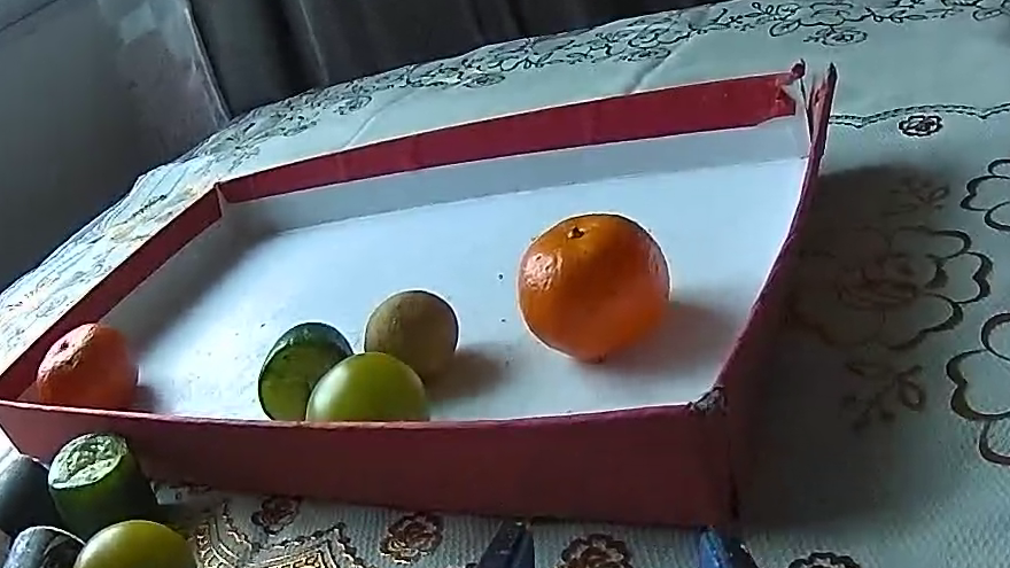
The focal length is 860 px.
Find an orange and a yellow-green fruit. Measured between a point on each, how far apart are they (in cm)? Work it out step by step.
Orange: pixel (596, 277), depth ≈ 23.5 cm
Yellow-green fruit: pixel (417, 328), depth ≈ 25.6 cm
Difference in the image plane ≈ 5.7 cm
Depth difference = 25.6 − 23.5 = 2.1 cm
Distance = √(difference in the image plane² + depth difference²) = √(5.7² + 2.1²) = 6.1 cm
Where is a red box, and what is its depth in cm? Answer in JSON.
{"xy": [646, 433], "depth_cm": 17.3}
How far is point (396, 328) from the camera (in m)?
0.255
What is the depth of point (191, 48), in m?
0.753
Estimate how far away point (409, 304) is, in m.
0.260
